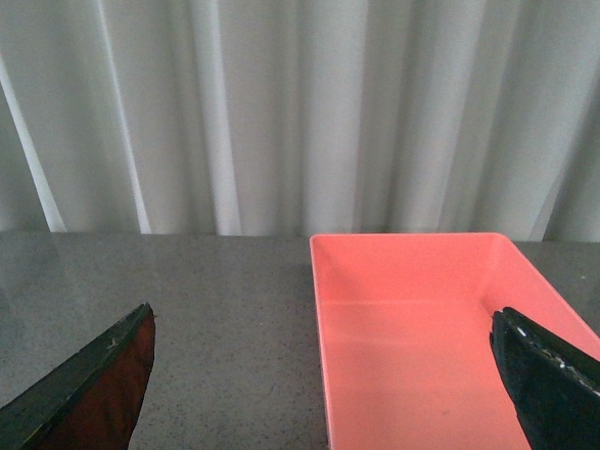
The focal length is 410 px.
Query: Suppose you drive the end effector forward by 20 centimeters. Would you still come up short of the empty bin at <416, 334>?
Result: Yes
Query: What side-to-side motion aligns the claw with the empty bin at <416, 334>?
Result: My estimate is 153 millimeters right.
